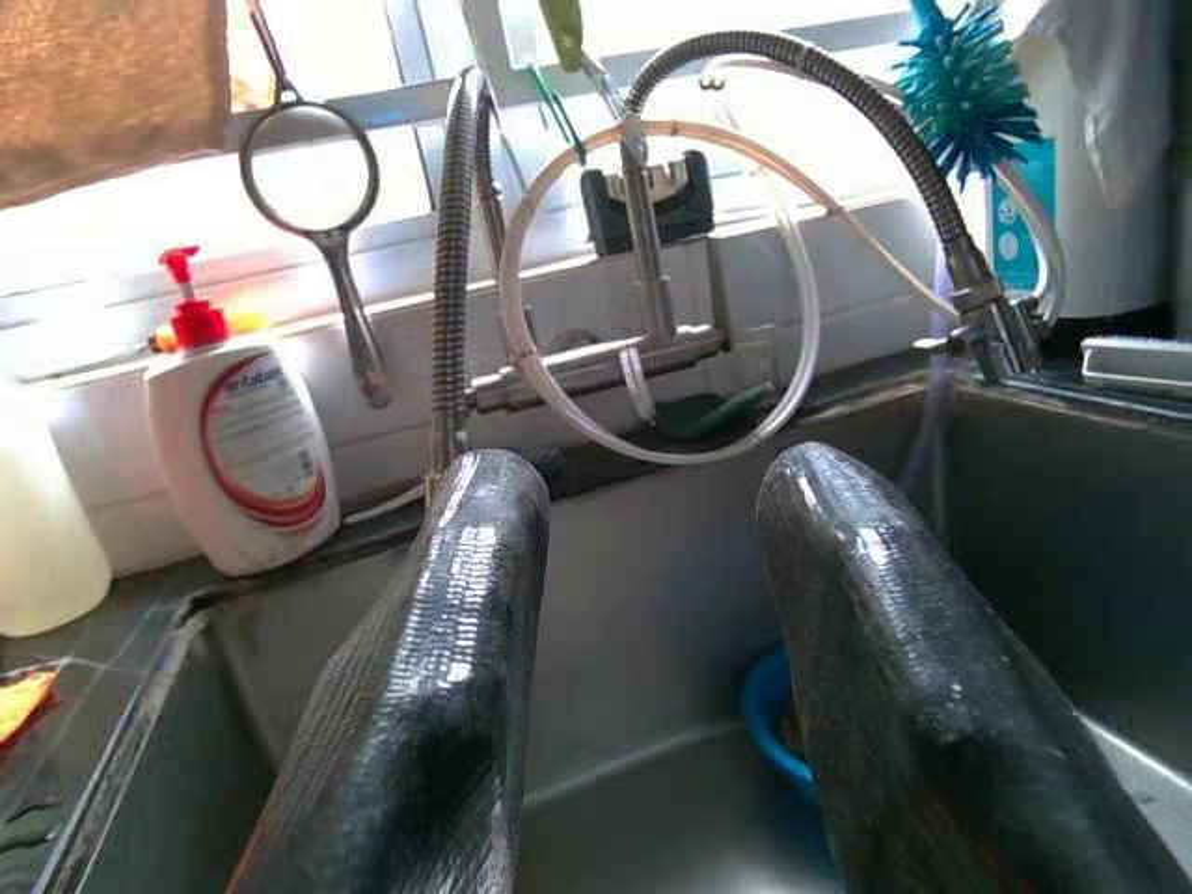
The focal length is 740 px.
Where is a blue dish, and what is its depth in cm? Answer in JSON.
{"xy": [768, 684], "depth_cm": 51.6}
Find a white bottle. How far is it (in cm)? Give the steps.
Pixel: (237, 433)
Opposite edges: (175, 249), (280, 565)
Size in the image = sqrt((280 - 175)^2 + (565 - 249)^2) = 333 px
Real size: about 18.4 cm
Depth = focal length * real size / size in the image = 740 * 18.4 / 333 = 40.9 cm
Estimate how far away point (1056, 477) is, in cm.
45.4
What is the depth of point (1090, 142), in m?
0.436
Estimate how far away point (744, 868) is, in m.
0.435
